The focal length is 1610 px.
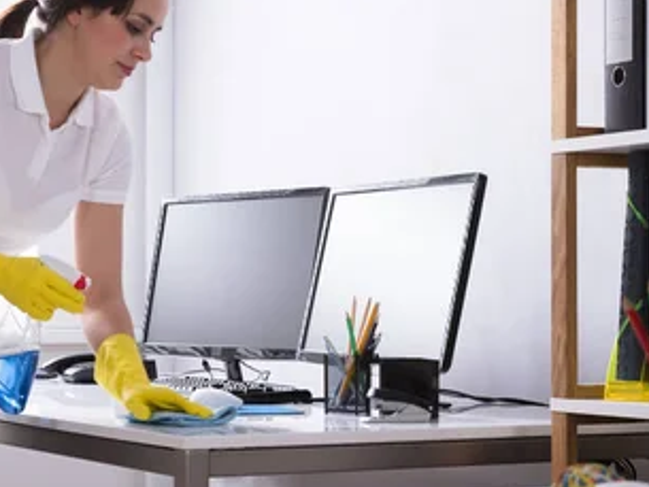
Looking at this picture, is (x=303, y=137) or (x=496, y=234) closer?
(x=496, y=234)

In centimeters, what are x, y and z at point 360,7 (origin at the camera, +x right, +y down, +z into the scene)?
(8, -50, 343)

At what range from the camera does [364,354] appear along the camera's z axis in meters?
2.58

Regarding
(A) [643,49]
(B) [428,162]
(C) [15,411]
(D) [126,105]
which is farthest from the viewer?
(D) [126,105]

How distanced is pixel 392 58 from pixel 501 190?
48 cm

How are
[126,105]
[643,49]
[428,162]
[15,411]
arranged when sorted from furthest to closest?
[126,105] > [428,162] > [15,411] > [643,49]

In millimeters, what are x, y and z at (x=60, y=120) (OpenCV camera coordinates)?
(-409, -192, 2493)

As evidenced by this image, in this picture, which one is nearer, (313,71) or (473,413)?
(473,413)

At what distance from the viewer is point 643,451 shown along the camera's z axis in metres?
2.29

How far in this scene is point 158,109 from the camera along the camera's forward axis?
4247 millimetres

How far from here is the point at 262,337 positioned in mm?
2913

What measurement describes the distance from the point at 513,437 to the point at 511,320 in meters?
0.60

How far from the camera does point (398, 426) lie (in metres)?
2.35

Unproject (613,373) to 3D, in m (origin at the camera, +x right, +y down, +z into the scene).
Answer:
(0.38, 0.17, 2.15)

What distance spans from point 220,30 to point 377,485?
5.16 ft

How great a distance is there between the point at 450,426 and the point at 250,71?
1.72 m

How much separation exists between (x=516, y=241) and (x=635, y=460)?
614mm

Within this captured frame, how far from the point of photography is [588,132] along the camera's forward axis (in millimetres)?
2143

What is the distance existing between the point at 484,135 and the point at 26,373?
962 millimetres

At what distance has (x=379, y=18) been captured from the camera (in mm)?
3365

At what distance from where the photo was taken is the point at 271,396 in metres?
2.77

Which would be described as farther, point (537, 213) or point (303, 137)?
point (303, 137)

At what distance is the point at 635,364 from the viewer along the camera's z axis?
83.3 inches
